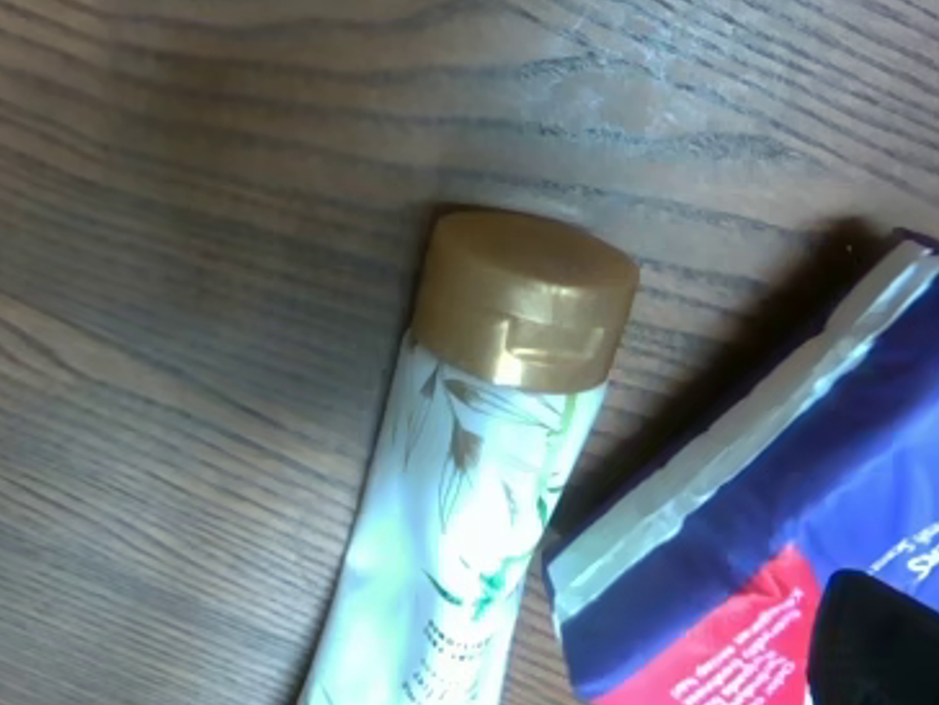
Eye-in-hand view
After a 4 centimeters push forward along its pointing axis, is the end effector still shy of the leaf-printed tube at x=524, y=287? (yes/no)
yes

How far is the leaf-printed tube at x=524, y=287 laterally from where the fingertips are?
right by 3.5 centimeters

